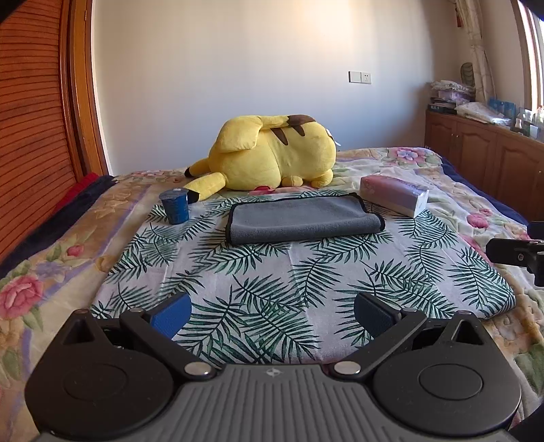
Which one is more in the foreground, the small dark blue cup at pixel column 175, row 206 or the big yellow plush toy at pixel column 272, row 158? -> the small dark blue cup
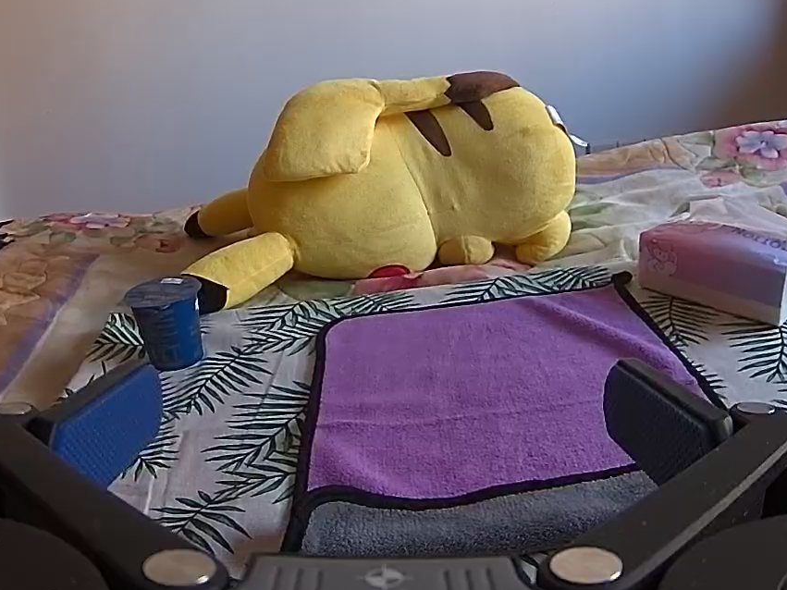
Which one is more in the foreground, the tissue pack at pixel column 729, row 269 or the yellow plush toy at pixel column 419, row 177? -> the tissue pack
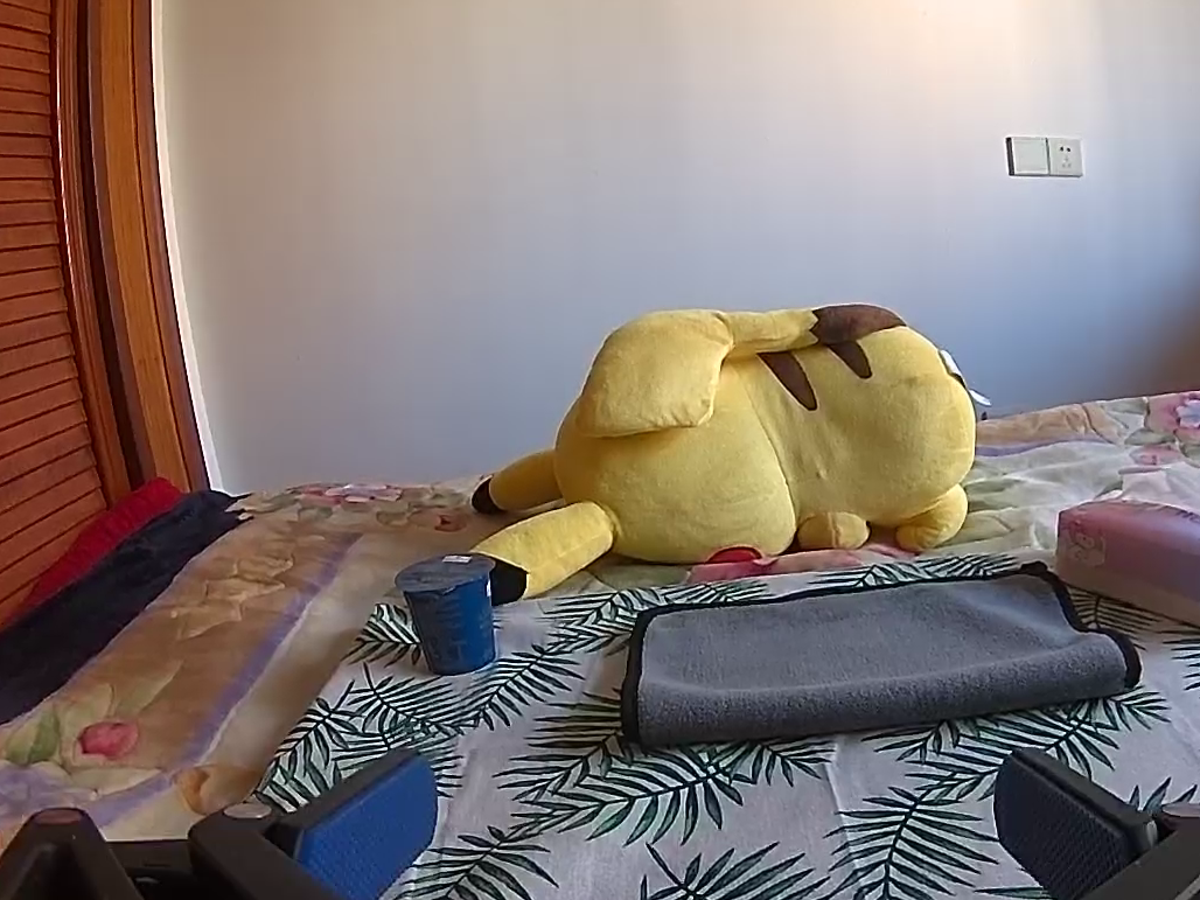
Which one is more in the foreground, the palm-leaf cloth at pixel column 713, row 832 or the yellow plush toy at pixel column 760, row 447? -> the palm-leaf cloth
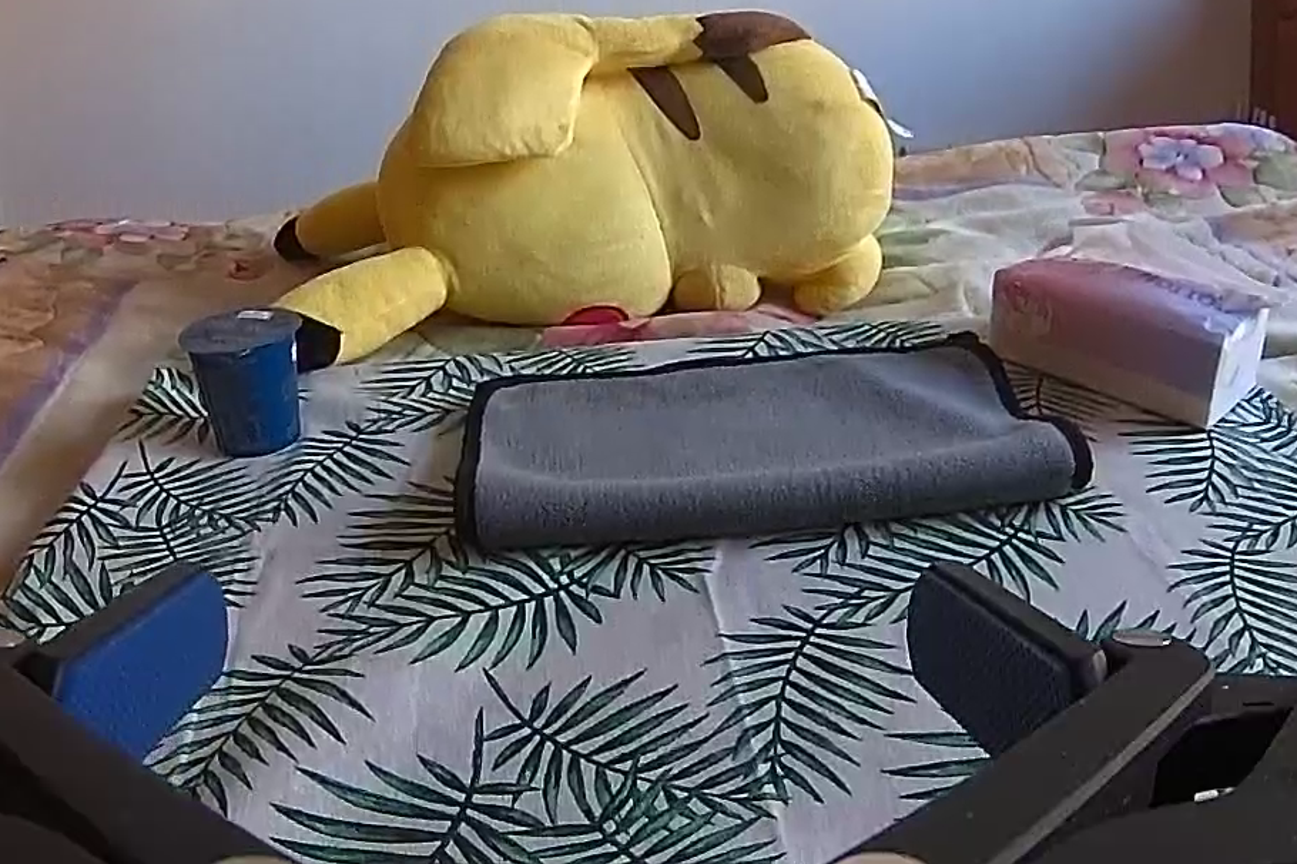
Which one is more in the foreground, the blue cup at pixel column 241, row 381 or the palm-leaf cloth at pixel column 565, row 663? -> the palm-leaf cloth
